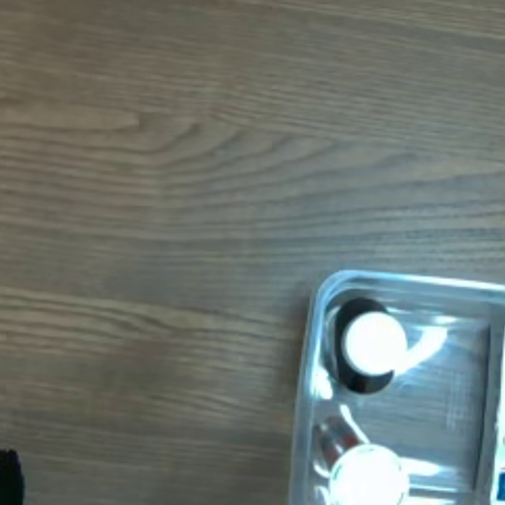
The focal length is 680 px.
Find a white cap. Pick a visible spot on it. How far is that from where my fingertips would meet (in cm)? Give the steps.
Where the fingertips would meet: at (335, 488), depth ≈ 9.5 cm
White cap: at (373, 337), depth ≈ 31.9 cm
Ahead = object depth - fingertip depth = 31.9 - 9.5 = 22.4 cm
Right of the fingertips ≈ 1.5 cm
Down from the fingertips ≈ 0.8 cm
Distance = √(ahead² + right² + down²) = √(22.4² + 1.5² + 0.8²) = 22.5 cm
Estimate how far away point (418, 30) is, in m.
0.474
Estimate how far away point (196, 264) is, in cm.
43.1
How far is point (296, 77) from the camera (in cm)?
45.8
